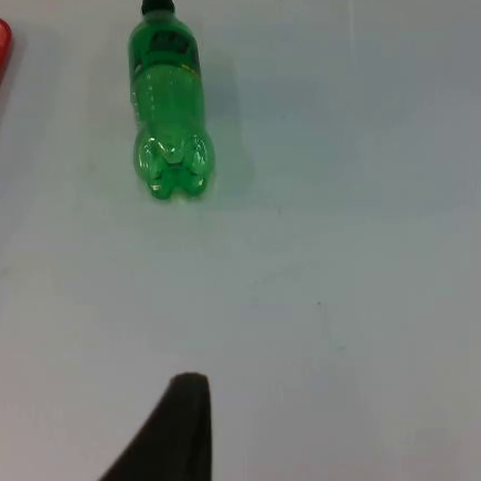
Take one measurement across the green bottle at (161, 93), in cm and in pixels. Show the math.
Actual span: about 5.7 cm
Endpoints: (132, 95), (202, 91)
Span in the image = sqrt((202 - 132)^2 + (95 - 91)^2) = 70 px
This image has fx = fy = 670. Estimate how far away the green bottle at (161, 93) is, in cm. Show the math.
Distance from the camera = focal length * actual span / span in the image = 670 * 5.7 / 70 = 54.6 cm
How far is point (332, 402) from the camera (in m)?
0.411
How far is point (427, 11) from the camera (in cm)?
68.4
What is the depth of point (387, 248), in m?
0.488
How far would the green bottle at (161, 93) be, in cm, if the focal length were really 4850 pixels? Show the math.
Distance from the camera = focal length * actual span / span in the image = 4850 * 5.7 / 70 = 394.9 cm
